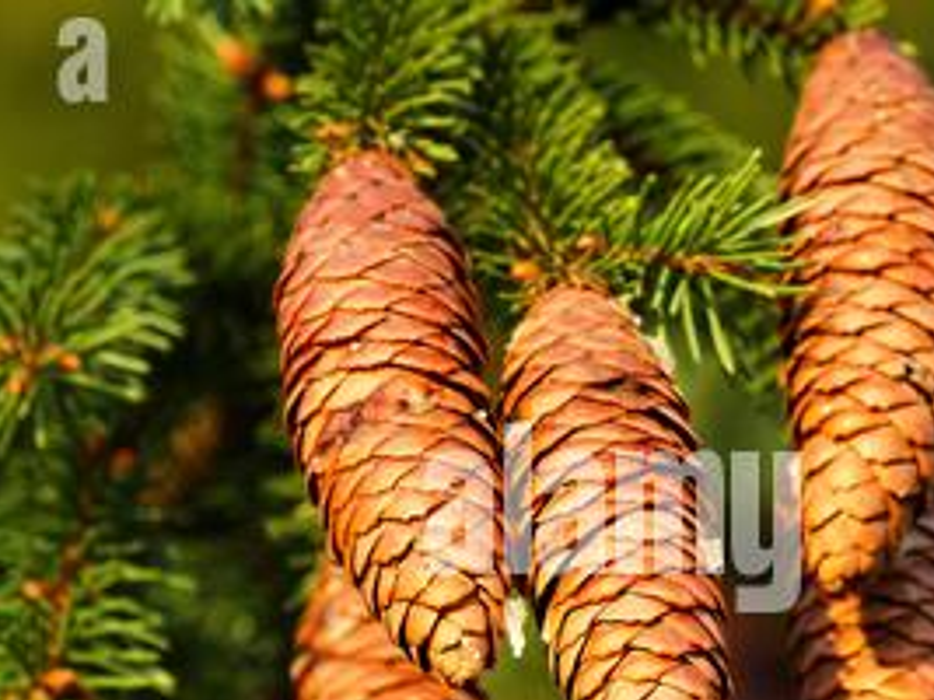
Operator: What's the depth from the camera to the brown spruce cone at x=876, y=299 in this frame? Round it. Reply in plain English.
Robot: 68 cm or so.
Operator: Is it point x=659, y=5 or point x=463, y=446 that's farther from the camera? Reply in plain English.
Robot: Point x=659, y=5 is deeper.
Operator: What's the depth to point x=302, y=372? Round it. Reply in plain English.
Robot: Around 66 cm.
